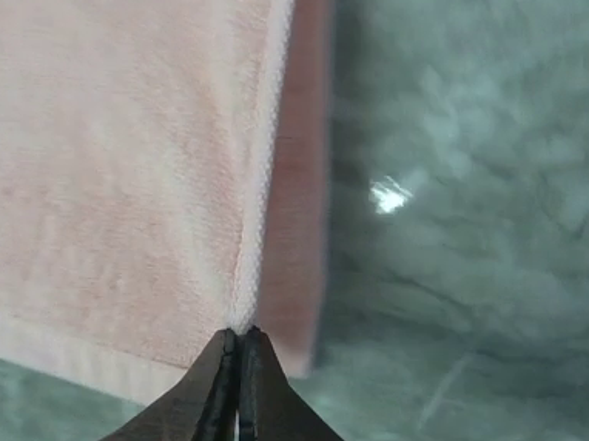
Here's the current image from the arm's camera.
what depth is the point at column 306, row 228 at
Report lengths in cm. No need to be exact. Reply in plain English.
The point at column 306, row 228 lies at roughly 17cm from the camera.

Compute the depth of the point at column 287, row 292 in camera coordinates. Report lengths in cm. No need to be exact. Reply in plain English.
The point at column 287, row 292 has a depth from the camera of 18cm.

Estimate the camera's range to the point at column 154, row 409. Report lengths in cm. No need to be exact. Reply in plain English.
Measured from the camera, the point at column 154, row 409 is 9cm away.

Which would the camera see as farther away: the point at column 475, row 171 or the point at column 93, row 71? Reply in plain English.
For the point at column 475, row 171 versus the point at column 93, row 71, the deeper object is the point at column 93, row 71.

